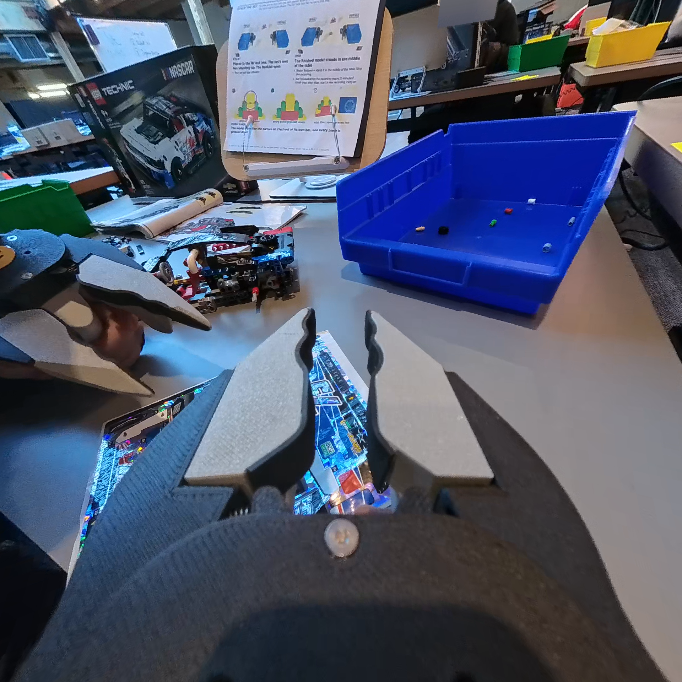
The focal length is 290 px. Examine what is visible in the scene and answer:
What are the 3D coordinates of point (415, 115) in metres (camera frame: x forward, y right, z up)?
(1.599, 0.418, 1.258)

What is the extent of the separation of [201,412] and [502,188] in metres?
0.512

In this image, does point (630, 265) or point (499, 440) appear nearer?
point (499, 440)

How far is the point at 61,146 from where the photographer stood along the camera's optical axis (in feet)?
8.880

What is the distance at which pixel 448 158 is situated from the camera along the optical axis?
17.35 inches

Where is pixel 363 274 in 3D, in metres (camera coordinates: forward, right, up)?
(0.347, 0.028, 0.080)

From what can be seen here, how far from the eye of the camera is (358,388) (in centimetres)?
22.2

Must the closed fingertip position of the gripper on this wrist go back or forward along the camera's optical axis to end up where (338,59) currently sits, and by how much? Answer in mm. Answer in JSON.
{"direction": "forward", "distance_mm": 320}

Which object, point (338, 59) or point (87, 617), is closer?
point (87, 617)

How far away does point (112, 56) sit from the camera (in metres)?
2.428

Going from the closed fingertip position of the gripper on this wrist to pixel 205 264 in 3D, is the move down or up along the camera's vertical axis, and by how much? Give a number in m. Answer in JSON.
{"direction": "up", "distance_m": 0.075}

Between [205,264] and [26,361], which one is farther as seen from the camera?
[205,264]

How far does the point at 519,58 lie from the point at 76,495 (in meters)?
2.228

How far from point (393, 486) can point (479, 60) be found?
6.609 ft

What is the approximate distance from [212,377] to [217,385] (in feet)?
0.609

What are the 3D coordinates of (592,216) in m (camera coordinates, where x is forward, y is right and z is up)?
(0.182, 0.160, 0.079)

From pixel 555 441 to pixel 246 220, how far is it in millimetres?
571

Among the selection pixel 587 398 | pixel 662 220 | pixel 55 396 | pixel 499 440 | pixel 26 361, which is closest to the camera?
pixel 499 440

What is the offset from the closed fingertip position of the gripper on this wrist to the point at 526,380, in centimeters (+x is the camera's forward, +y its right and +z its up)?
(5.1, 13.3, -4.2)

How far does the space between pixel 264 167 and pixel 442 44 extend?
141.7cm

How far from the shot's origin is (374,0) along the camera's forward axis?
0.438 m

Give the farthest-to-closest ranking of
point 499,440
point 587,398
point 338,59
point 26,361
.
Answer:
point 338,59 > point 587,398 > point 26,361 > point 499,440

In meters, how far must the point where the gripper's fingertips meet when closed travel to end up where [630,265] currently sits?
0.320

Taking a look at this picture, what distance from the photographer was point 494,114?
135.5 centimetres

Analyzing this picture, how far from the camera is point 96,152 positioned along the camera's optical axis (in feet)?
9.292

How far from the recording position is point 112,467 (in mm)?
203

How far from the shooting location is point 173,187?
78.7 centimetres
